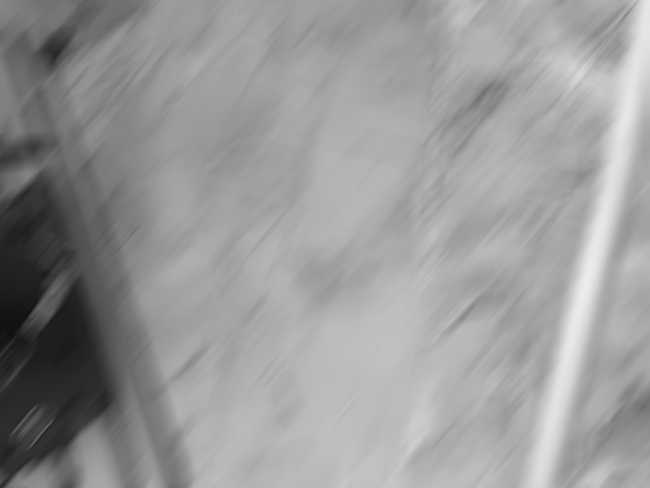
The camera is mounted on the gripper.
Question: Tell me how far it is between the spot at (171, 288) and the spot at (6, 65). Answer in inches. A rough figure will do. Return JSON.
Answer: {"answer_in": 14}

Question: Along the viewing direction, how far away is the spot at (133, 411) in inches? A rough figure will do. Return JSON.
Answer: {"answer_in": 15}

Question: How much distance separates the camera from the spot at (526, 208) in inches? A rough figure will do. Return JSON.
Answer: {"answer_in": 12}

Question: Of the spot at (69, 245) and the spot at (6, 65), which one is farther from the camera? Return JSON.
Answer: {"answer": "spot at (6, 65)"}

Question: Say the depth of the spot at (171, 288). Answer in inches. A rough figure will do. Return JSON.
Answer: {"answer_in": 16}

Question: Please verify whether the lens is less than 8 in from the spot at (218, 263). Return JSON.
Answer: {"answer": false}

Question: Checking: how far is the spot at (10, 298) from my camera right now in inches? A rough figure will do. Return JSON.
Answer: {"answer_in": 16}

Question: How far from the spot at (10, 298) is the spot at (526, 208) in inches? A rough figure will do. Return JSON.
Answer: {"answer_in": 11}

